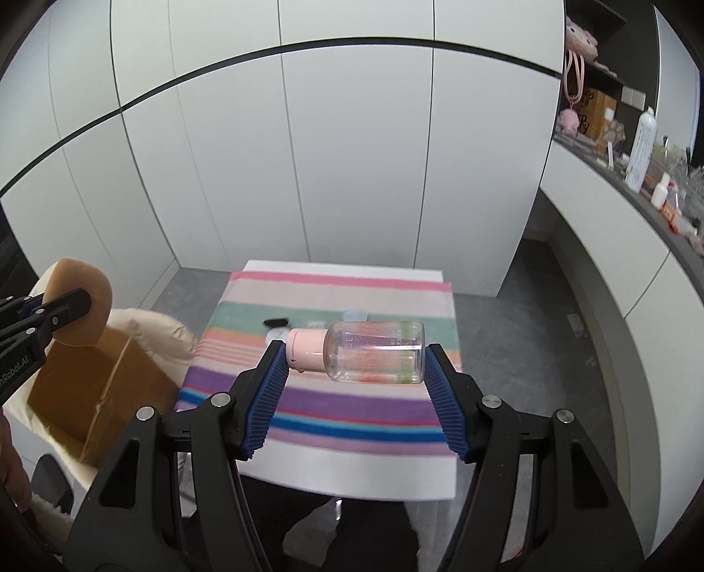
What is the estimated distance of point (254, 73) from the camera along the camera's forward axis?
0.659 metres

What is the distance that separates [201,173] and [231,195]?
173 millimetres

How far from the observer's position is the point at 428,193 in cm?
89.7

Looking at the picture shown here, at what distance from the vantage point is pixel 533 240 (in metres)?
1.506

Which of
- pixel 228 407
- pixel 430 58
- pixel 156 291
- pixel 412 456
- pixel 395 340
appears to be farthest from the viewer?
pixel 156 291

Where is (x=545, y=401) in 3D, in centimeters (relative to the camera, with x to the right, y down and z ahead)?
(75.6, 48.6, 78.5)

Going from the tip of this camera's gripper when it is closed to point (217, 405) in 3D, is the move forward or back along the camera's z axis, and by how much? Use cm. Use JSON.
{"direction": "back", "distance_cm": 6.4}

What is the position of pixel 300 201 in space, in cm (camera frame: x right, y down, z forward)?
(-20.4, -29.8, 100.5)

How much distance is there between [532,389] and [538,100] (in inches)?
41.16

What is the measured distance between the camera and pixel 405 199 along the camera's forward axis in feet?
3.056

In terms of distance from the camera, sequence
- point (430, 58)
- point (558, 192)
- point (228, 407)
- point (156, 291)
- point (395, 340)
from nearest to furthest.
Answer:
point (228, 407), point (395, 340), point (430, 58), point (558, 192), point (156, 291)

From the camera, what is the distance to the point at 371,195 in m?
0.943

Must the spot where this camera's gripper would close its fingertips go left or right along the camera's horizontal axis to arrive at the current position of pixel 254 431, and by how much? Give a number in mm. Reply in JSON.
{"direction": "left", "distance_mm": 30}

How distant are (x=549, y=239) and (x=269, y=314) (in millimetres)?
1790

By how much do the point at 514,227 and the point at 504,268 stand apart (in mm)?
215

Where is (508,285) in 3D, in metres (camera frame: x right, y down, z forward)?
(0.801, 0.035, 1.237)

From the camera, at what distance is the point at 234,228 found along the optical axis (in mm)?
1147

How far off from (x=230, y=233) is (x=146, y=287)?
601 mm

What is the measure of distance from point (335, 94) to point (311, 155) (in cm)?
23.3

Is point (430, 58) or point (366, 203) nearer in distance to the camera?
point (430, 58)

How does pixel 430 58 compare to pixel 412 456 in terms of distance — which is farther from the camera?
pixel 430 58

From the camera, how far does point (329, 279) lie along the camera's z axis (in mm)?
675

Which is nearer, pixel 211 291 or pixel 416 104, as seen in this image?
pixel 416 104

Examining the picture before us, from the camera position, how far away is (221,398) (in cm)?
6.9

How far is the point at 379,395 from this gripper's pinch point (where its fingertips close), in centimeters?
37.5

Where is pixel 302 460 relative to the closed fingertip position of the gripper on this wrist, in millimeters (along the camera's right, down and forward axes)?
(-86, 267, 243)

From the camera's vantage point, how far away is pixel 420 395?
0.453 metres
